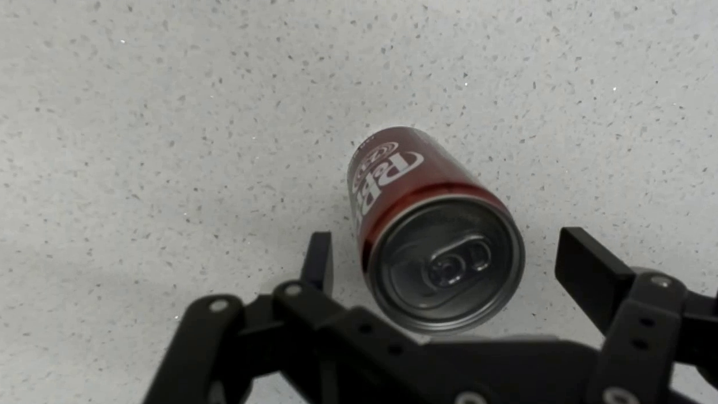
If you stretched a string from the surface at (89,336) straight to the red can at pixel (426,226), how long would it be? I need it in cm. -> 23.6 cm.
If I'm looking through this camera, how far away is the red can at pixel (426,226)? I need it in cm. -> 13.6 cm.
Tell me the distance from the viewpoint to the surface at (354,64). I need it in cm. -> 21.5 cm.
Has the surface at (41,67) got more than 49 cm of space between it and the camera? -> No.
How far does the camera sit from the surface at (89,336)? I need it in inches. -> 10.2 in.
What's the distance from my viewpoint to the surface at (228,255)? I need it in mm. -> 248 mm.
